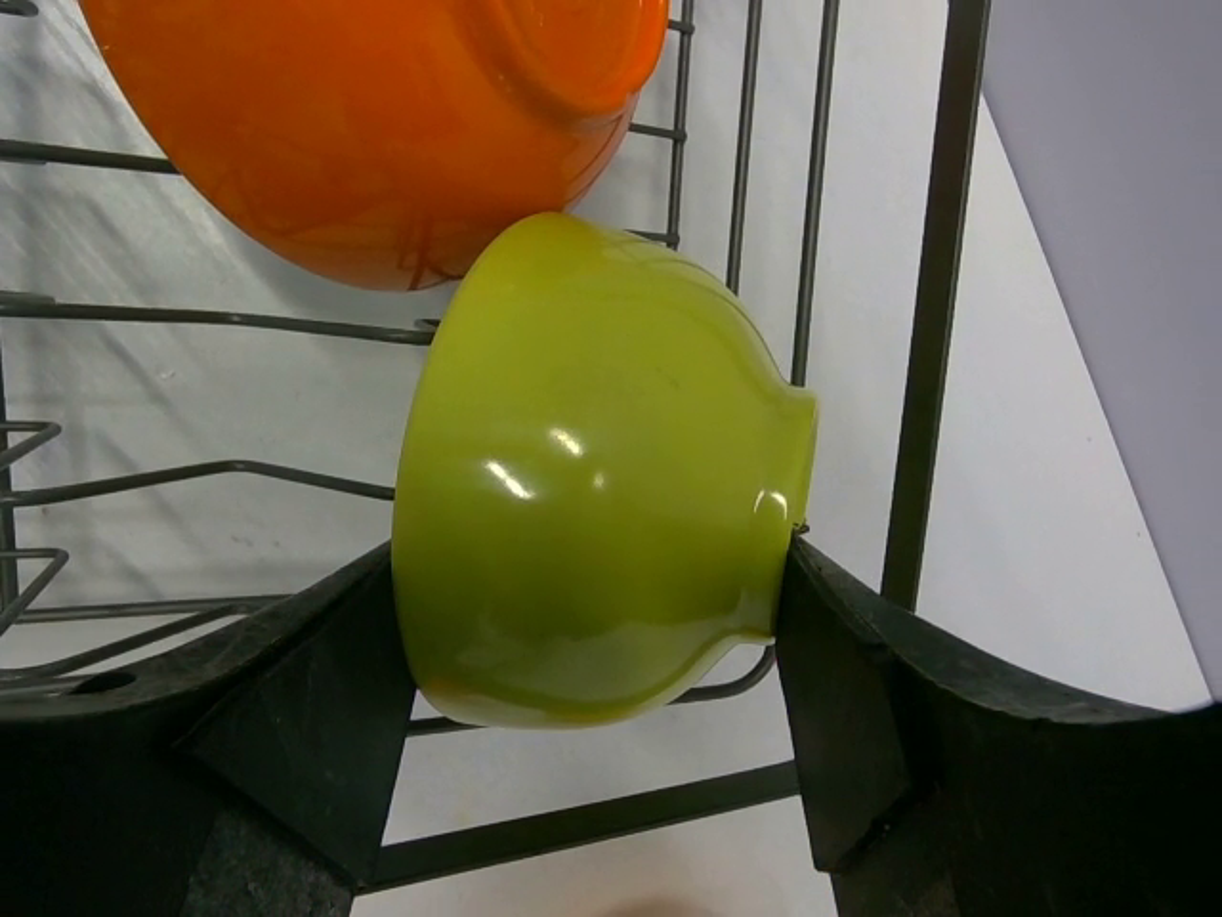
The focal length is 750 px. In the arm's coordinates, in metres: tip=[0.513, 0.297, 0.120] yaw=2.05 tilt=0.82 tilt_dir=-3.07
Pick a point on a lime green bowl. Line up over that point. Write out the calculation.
Lime green bowl: at (608, 444)
Going straight down, the gripper lands at: (599, 547)
Offset right in the picture ≈ -0.009 m
Offset up in the picture ≈ 0.025 m
Picture right, in the arm's axes = (cos(yaw), sin(yaw)) = (cos(2.05), sin(2.05)) = (-0.461, 0.887)
Picture up, in the arm's axes = (-sin(yaw), cos(yaw)) = (-0.887, -0.461)
Move = offset right × picture right + offset up × picture up = -0.009 × (-0.461, 0.887) + 0.025 × (-0.887, -0.461) = (-0.018, -0.020) m
Goal = tip + move = (0.513, 0.297) + (-0.018, -0.020) = (0.495, 0.277) m
Distance to move = √((-0.018)² + (-0.020)²) = 0.027 m
Already lined up (within 0.02 m)? 0.027 ≥ 0.02, so no
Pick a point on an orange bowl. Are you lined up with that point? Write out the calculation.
Orange bowl: at (371, 134)
Going straight down, the gripper lands at: (599, 547)
Offset right in the picture ≈ -0.040 m
Offset up in the picture ≈ 0.074 m
Picture right, in the arm's axes = (cos(yaw), sin(yaw)) = (cos(2.05), sin(2.05)) = (-0.461, 0.887)
Picture up, in the arm's axes = (-sin(yaw), cos(yaw)) = (-0.887, -0.461)
Move = offset right × picture right + offset up × picture up = -0.040 × (-0.461, 0.887) + 0.074 × (-0.887, -0.461) = (-0.047, -0.070) m
Goal = tip + move = (0.513, 0.297) + (-0.047, -0.070) = (0.466, 0.227) m
Distance to move = √((-0.047)² + (-0.070)²) = 0.084 m
Lined up (within 0.02 m)? 0.084 ≥ 0.02, so no
